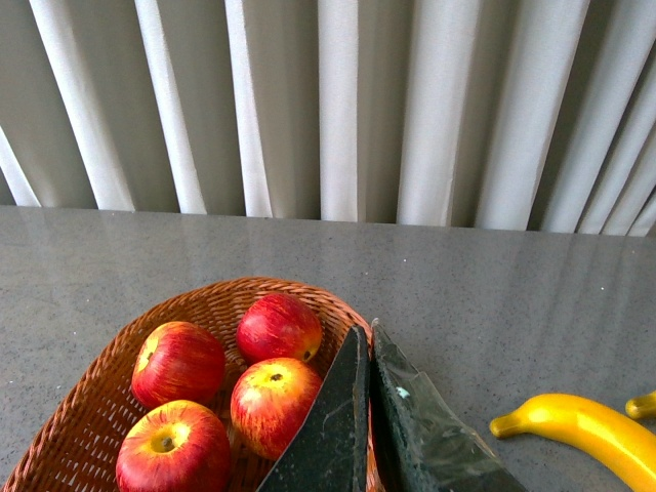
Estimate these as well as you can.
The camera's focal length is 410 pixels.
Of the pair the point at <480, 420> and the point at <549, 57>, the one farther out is the point at <549, 57>.
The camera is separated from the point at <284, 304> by 0.352 m.
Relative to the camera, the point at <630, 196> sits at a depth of 0.618 m.
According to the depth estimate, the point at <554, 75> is 0.533 m from the camera.
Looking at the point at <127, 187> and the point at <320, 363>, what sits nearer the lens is the point at <320, 363>.
